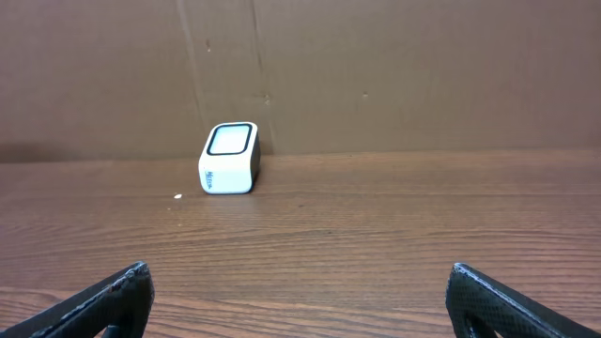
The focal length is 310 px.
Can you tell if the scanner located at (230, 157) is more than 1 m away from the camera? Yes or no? No.
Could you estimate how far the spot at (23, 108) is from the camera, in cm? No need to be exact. Roughly 71 cm.
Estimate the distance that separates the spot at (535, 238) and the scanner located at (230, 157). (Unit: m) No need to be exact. Around 0.43 m.
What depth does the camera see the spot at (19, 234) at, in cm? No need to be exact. It's about 47 cm away.
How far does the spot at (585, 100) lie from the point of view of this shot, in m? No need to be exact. Estimated at 0.53 m.
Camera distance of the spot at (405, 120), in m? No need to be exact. Maybe 0.59 m.
